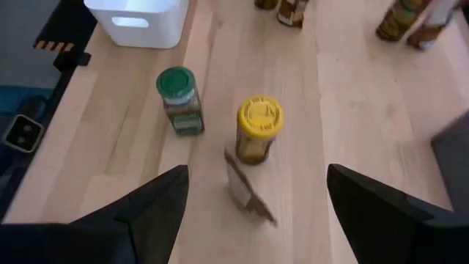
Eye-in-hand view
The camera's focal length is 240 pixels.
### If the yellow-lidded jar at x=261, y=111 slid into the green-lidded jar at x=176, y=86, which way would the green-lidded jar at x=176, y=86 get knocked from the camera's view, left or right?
left

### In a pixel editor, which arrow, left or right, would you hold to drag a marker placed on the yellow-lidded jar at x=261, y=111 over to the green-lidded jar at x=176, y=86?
left

